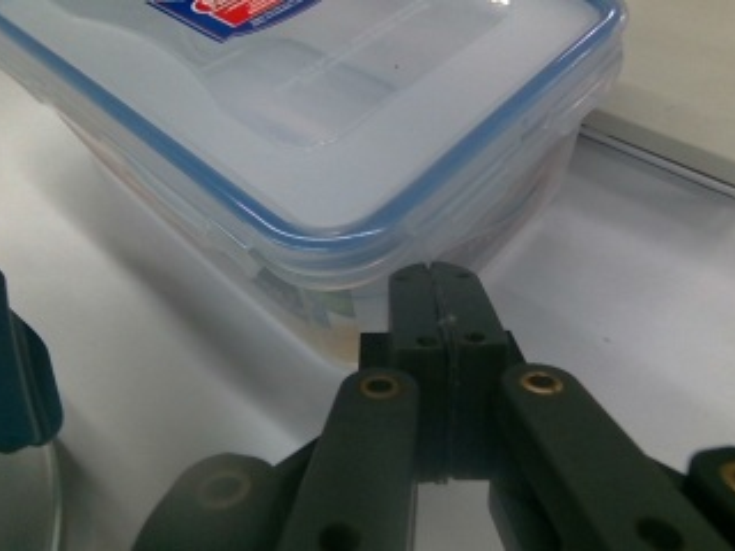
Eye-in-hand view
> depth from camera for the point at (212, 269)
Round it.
18 cm.
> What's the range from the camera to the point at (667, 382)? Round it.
Roughly 14 cm.
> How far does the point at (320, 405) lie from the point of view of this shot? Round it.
The point at (320, 405) sits about 14 cm away.
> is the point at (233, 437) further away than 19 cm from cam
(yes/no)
No
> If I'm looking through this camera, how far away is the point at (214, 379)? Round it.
Around 15 cm.
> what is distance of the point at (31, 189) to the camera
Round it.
I'd say 21 cm.
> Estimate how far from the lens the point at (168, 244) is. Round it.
I'd estimate 19 cm.
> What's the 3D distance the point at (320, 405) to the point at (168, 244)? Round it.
Just about 9 cm.
